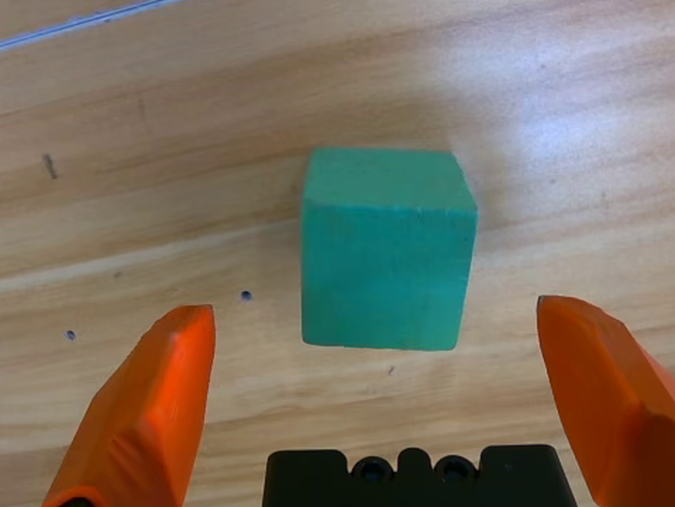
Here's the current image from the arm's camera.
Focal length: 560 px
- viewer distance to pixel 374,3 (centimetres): 14.3
